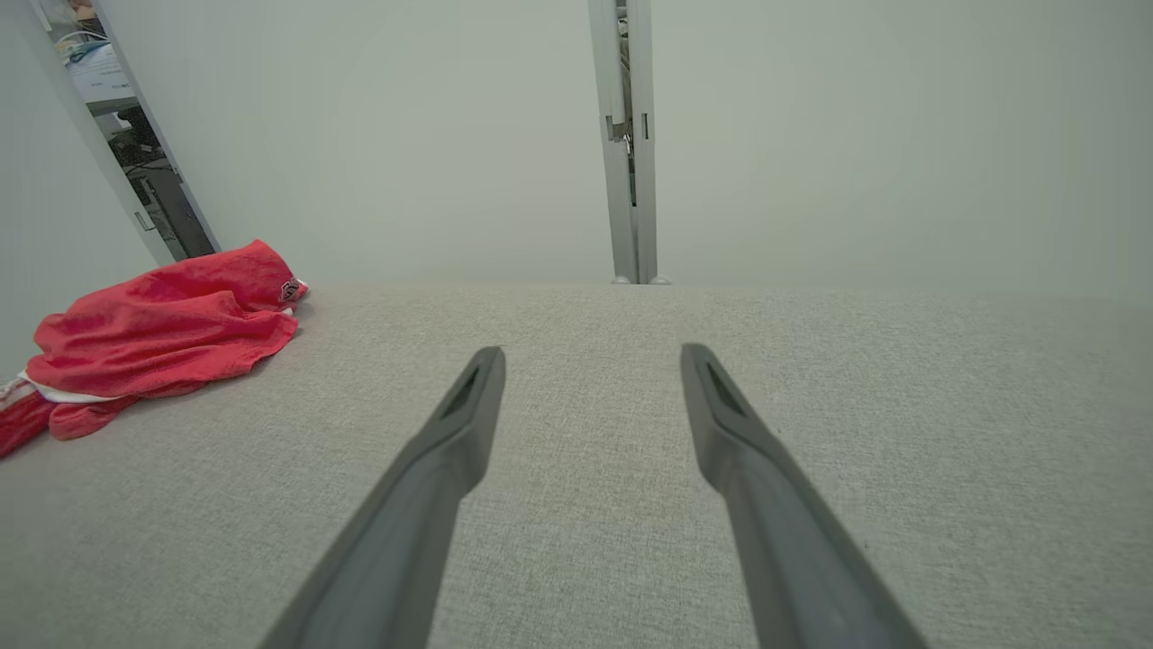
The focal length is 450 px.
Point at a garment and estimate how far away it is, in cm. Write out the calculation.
Location: (163, 333)
Edge pixels: (120, 284), (163, 396)
Size in the image = √((163 − 120)² + (396 − 284)²) = 120 px
Physical size ≈ 10.2 cm
Depth = focal length × physical size ÷ size in the image = 450 × 10.2 ÷ 120 = 38.2 cm
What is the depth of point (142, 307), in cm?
36.1
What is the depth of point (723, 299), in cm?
41.8
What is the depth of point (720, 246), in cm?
71.5
